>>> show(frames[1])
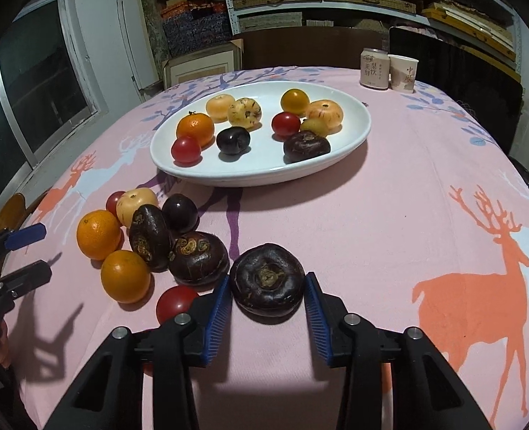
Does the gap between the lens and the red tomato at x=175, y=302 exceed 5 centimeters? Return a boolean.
True

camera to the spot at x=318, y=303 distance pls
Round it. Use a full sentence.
The distance from the camera to the spot at x=318, y=303 is 9 centimeters.

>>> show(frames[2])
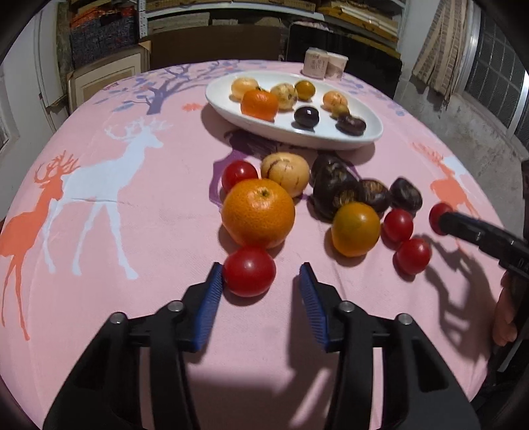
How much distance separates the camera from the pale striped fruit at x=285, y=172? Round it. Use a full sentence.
The range from the camera to the pale striped fruit at x=285, y=172 is 15 centimeters.

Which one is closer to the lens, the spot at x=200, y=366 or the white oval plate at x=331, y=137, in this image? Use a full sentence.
Between the spot at x=200, y=366 and the white oval plate at x=331, y=137, the lens is nearest to the spot at x=200, y=366.

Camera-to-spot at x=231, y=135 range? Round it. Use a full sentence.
The depth of the spot at x=231, y=135 is 22 centimeters.

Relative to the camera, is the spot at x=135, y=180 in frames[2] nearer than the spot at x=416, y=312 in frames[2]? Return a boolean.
False

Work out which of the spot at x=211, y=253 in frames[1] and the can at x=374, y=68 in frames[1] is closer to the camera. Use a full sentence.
Comparing how far the spot at x=211, y=253 in frames[1] and the can at x=374, y=68 in frames[1] are from the camera, the nearer is the spot at x=211, y=253 in frames[1].

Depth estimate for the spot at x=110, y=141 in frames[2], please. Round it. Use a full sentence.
Seen from the camera, the spot at x=110, y=141 in frames[2] lies at a depth of 20 centimeters.

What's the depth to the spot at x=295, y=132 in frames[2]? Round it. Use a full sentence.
Looking through the camera, the spot at x=295, y=132 in frames[2] is about 17 centimeters away.

